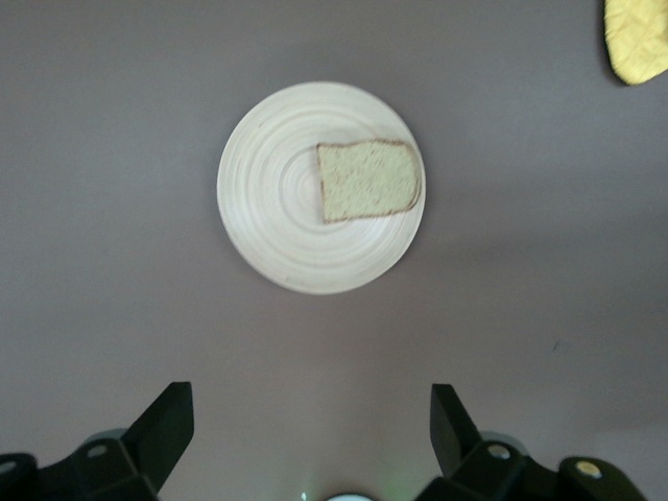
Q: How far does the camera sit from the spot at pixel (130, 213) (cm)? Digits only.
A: 63.3
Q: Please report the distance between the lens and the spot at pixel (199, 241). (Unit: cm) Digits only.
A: 64.4
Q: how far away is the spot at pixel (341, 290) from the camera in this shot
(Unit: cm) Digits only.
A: 63.6
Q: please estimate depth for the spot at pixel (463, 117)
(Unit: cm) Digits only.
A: 60.3
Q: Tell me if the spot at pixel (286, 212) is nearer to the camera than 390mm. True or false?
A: false
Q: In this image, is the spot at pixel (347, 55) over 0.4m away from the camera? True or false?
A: true
